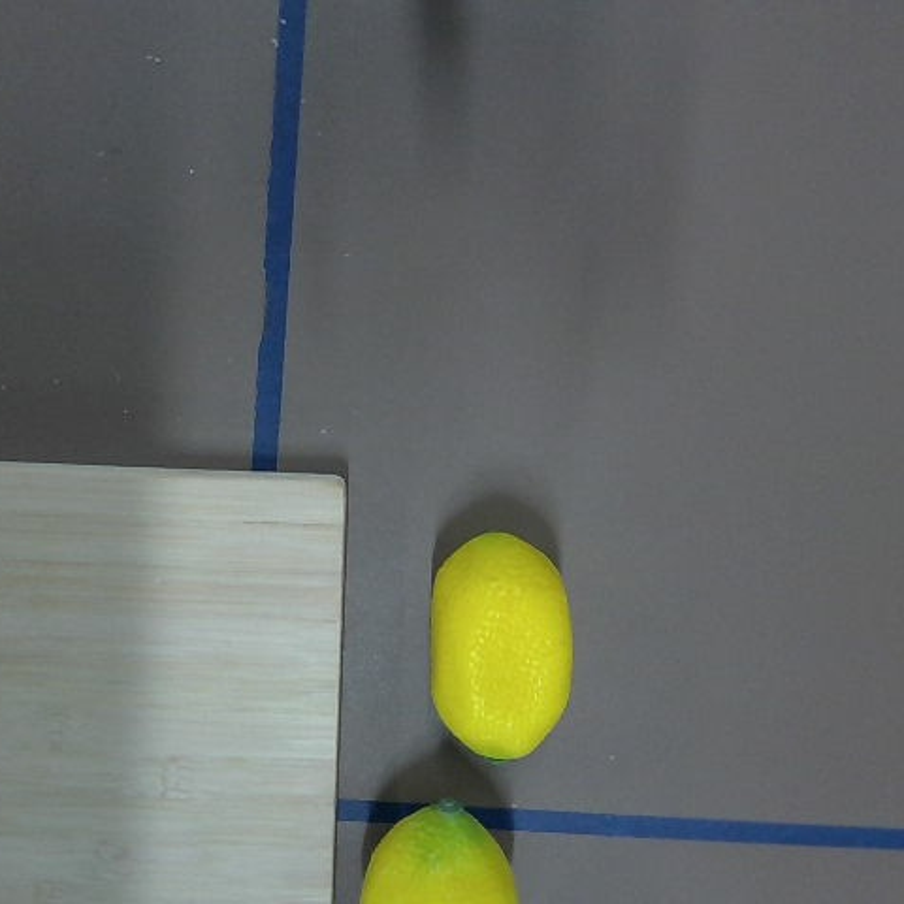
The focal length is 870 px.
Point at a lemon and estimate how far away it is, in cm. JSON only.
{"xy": [500, 603], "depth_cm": 31.0}
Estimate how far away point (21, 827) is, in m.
0.344
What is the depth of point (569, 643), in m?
0.317
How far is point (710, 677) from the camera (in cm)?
35.6
